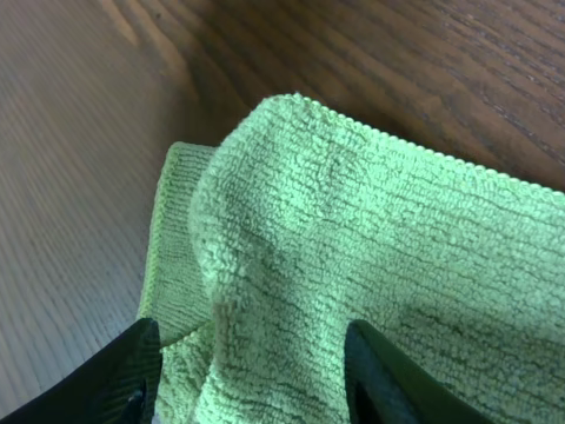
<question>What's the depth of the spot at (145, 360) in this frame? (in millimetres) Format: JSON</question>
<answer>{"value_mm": 81}</answer>
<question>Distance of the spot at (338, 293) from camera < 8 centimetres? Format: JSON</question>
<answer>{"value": false}</answer>
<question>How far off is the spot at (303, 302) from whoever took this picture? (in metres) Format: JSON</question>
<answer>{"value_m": 0.122}</answer>
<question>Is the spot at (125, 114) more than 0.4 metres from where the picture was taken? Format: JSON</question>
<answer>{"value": false}</answer>
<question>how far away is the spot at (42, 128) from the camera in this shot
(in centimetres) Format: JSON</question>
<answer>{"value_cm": 21.7}</answer>
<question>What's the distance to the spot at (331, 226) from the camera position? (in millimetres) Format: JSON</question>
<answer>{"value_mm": 127}</answer>
